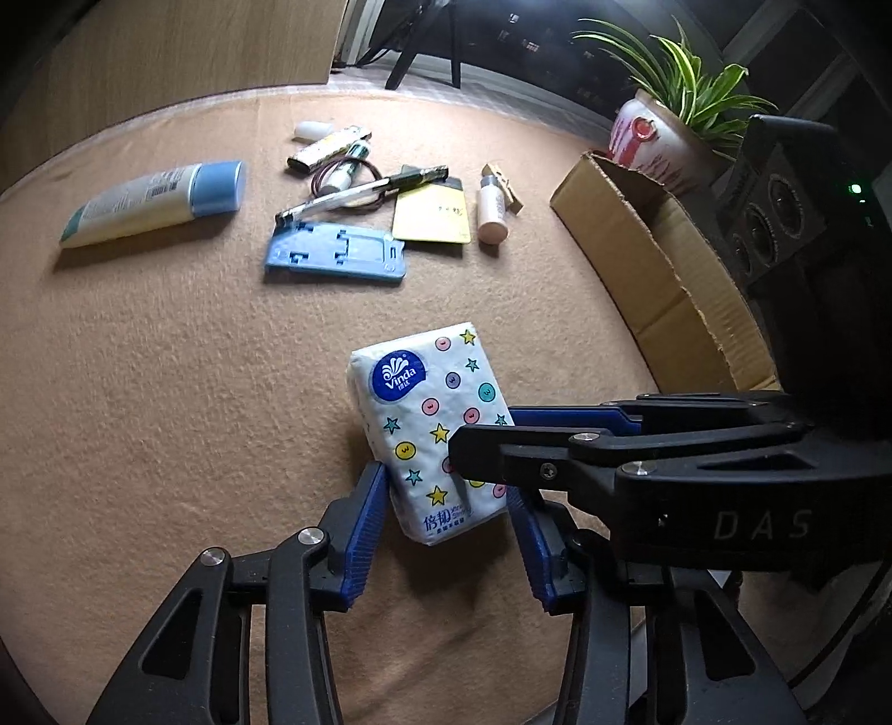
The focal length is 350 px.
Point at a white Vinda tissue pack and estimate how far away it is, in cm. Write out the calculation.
Location: (431, 430)
Edges: (404, 337), (477, 526)
Span in the image = √((477 − 404)² + (526 − 337)²) = 203 px
True span ≈ 7.8 cm
Distance from the camera = focal length × true span / span in the image = 350 × 7.8 / 203 = 13.4 cm
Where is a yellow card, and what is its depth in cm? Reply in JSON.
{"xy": [431, 217], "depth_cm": 21.9}
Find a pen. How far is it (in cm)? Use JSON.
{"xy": [362, 193], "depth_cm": 20.0}
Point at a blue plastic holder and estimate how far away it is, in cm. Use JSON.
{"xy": [335, 257], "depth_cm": 17.6}
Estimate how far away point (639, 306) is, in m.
0.24
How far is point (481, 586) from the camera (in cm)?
13.8
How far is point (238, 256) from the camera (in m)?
0.16
